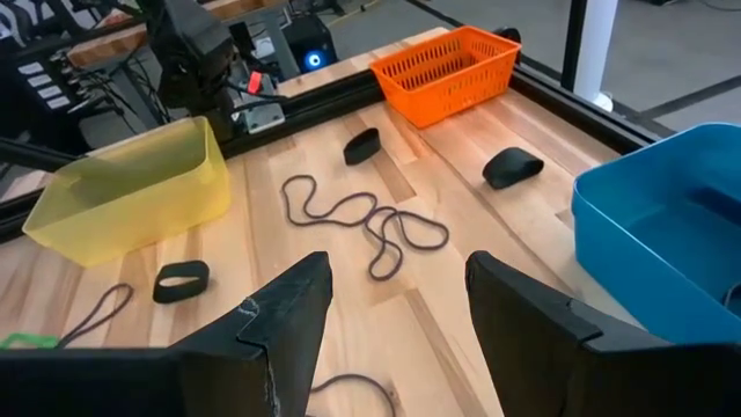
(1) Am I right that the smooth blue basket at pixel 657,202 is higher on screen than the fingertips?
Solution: Yes.
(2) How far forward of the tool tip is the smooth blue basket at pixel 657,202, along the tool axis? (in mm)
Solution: Estimated 174 millimeters.
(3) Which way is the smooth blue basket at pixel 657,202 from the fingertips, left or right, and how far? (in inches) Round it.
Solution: 8 inches right, more or less.
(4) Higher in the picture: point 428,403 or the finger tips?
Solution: In the picture, the finger tips appear higher than point 428,403.
